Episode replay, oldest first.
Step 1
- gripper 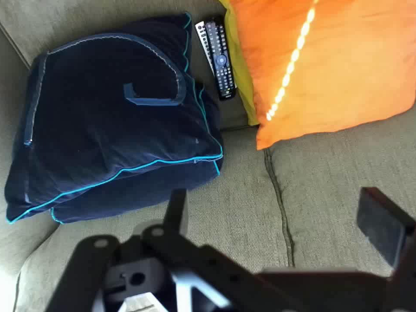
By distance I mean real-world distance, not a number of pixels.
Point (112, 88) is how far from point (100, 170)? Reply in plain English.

approx 6.1 inches

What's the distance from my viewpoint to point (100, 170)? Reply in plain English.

Somewhere near 22.7 inches.

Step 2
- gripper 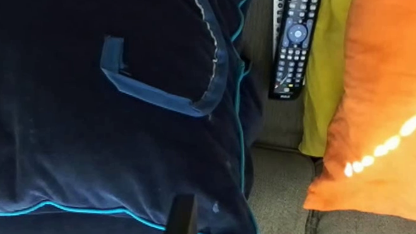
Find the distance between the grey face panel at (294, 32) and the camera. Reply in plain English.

25.0 inches from the camera.

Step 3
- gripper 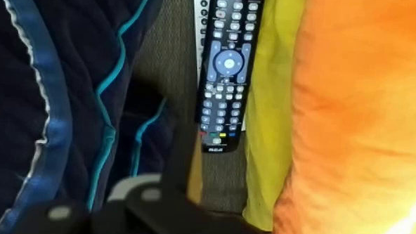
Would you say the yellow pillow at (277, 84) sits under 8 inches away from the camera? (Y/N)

N.

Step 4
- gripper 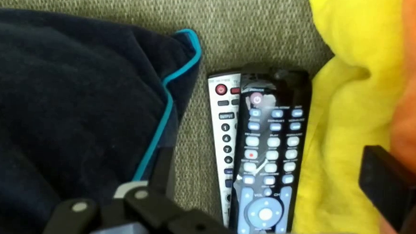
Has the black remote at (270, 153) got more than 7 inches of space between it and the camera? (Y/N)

Y.

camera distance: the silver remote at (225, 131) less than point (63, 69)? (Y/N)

N.

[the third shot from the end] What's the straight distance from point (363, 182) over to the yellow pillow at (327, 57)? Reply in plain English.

I get 7.2 inches.

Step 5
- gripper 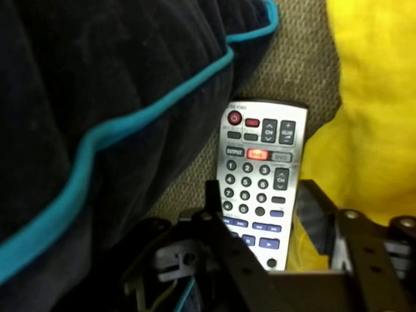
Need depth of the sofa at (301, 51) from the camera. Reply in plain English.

Maybe 7.4 inches.

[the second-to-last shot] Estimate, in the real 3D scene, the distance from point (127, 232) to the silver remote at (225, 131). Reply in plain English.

That's roughly 6.3 inches.

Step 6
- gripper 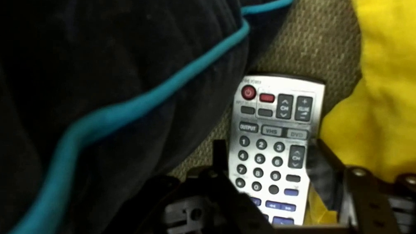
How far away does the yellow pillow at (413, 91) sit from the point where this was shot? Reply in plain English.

Maybe 4.8 inches.

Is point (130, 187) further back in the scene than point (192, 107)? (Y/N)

N.

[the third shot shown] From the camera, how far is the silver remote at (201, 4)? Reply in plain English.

About 18.8 inches.

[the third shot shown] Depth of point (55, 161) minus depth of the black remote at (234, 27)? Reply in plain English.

About -7.4 inches.

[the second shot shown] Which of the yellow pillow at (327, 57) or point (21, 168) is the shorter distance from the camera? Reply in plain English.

Point (21, 168) is closest.

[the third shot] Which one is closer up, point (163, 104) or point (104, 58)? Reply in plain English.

Point (104, 58) is closer.

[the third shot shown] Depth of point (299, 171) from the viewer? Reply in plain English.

14.3 inches.

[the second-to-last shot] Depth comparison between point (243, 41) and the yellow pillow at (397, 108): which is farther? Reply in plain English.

Point (243, 41) sits farther back.

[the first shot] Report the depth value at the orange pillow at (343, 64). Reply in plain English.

Estimated at 24.7 inches.

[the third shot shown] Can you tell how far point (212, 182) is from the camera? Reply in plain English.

Looks like 23.4 inches.

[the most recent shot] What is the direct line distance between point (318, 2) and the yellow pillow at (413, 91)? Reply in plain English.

Close to 2.8 inches.

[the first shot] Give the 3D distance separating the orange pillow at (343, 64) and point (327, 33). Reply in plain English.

Just about 2.9 inches.

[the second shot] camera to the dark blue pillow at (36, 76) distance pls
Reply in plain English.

The camera is 15.9 inches from the dark blue pillow at (36, 76).

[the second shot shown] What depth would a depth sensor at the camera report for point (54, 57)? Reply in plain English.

It's roughly 16.0 inches from the lens.

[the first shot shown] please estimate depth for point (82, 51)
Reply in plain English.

Estimated at 25.9 inches.

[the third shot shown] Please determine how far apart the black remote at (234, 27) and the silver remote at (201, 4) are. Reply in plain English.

They're about 1.8 inches apart.

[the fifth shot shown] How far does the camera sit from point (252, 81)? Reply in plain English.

Its depth is about 7.8 inches.

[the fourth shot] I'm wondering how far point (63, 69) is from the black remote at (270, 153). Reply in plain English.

roughly 5.5 inches

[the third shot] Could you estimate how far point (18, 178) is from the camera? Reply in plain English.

The depth is 10.0 inches.

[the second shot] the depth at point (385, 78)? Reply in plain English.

I'd say 19.0 inches.

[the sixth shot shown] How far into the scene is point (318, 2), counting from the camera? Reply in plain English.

6.5 inches.

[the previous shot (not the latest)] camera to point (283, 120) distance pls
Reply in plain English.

Depth: 7.6 inches.

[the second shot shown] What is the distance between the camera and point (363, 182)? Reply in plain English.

It's about 21.7 inches away.

